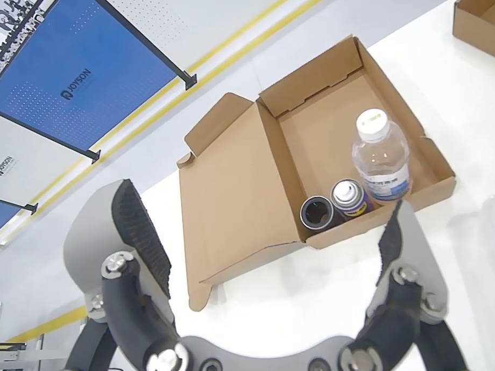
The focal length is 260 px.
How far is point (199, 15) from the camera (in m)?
1.97
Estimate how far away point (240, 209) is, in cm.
47.1
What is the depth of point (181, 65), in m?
2.29
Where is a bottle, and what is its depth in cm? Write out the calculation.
Position in the image: (381, 158)
Endpoints: (354, 164), (408, 146)
Size in the image = √((408 - 354)² + (164 - 146)²) = 57 px
Actual size ≈ 6.0 cm
Depth = focal length · actual size / size in the image = 260 · 6.0 / 57 = 27.4 cm
